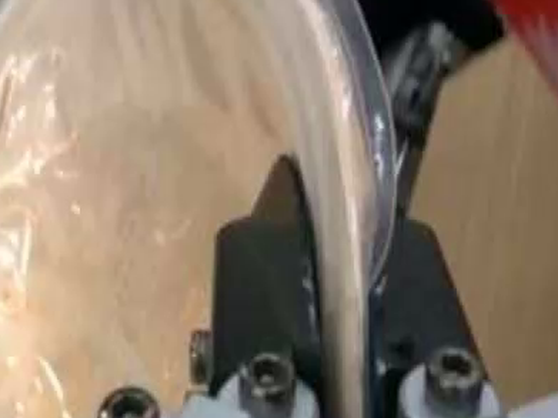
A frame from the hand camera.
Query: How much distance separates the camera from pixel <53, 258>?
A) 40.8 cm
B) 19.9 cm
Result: B) 19.9 cm
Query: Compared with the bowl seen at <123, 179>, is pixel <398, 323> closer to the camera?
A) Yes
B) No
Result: A) Yes
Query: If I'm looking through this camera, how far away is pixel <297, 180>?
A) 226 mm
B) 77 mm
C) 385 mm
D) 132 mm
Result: D) 132 mm
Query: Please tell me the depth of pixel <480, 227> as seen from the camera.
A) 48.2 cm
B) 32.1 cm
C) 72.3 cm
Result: C) 72.3 cm
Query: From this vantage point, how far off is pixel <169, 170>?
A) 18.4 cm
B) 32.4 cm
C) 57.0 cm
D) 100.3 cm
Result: A) 18.4 cm
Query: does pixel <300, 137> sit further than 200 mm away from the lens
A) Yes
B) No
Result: B) No
